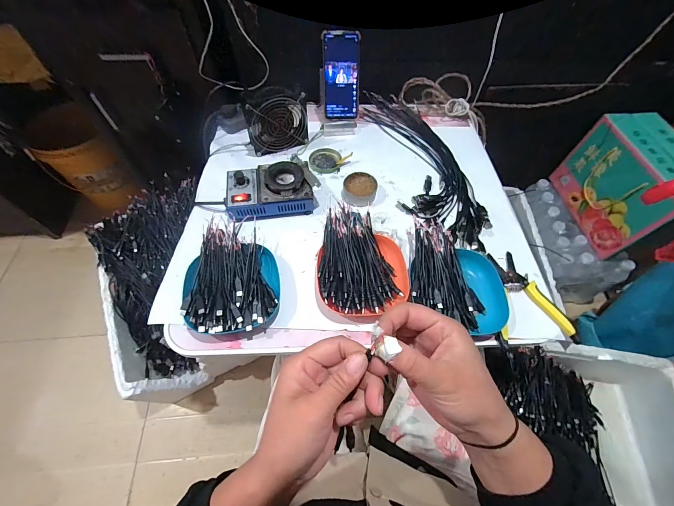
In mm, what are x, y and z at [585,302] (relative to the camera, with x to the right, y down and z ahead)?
(842, 168, 1009)

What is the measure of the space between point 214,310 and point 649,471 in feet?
3.107

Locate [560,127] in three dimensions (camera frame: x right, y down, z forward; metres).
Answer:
(0.668, -0.377, 0.892)

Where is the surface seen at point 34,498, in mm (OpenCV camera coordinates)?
(-755, 612, 743)

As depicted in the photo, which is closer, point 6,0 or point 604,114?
point 6,0

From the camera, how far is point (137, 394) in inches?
25.84

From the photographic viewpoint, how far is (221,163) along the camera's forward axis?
0.606m

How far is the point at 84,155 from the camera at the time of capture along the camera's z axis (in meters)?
0.991

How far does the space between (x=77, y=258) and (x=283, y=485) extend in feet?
4.017

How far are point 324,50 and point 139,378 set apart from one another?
2.732 ft

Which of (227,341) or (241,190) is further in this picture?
(241,190)

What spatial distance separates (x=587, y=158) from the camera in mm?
847

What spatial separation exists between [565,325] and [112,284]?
981 millimetres

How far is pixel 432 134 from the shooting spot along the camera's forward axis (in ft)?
2.180

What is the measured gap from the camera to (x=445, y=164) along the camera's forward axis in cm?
61.0

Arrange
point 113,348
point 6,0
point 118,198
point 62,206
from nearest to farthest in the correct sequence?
point 6,0
point 113,348
point 62,206
point 118,198

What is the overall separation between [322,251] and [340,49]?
0.438 metres

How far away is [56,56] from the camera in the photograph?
616mm

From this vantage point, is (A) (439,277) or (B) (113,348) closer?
(A) (439,277)

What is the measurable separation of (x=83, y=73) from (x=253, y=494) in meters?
0.856

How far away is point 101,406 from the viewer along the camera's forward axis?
85.0 cm

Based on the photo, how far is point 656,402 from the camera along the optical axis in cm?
63.8

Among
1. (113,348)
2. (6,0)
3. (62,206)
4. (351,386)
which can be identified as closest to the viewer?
(351,386)
